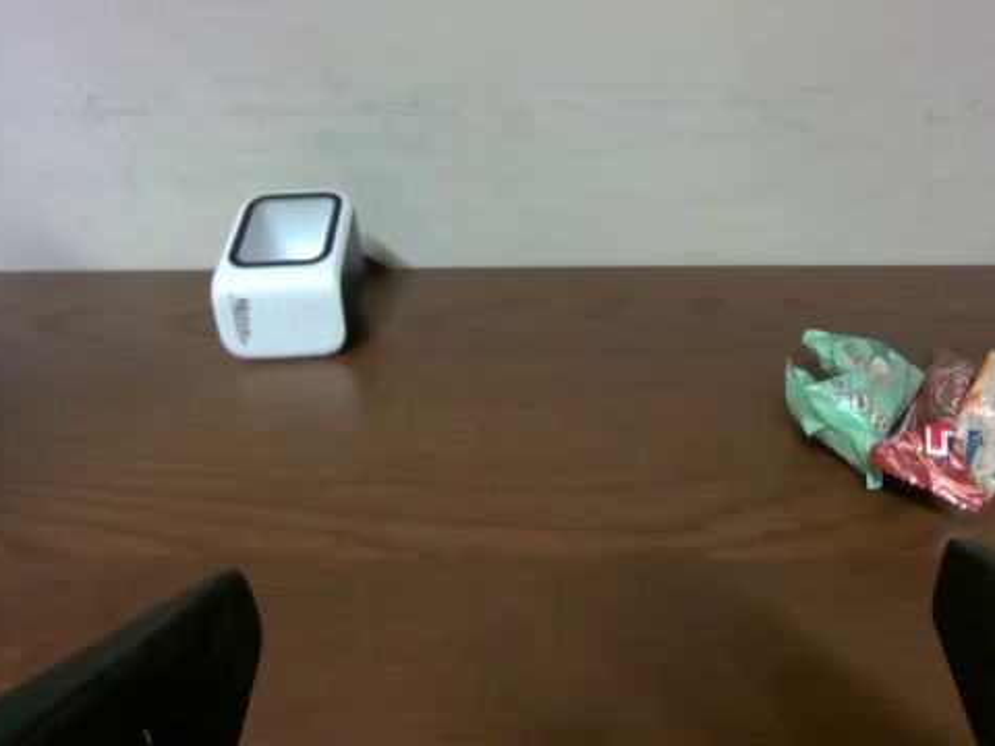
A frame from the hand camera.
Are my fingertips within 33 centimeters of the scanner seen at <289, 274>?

no

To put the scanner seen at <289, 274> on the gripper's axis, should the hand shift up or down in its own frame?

down

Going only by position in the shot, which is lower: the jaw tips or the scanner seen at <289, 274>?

the jaw tips

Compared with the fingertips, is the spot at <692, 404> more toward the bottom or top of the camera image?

top

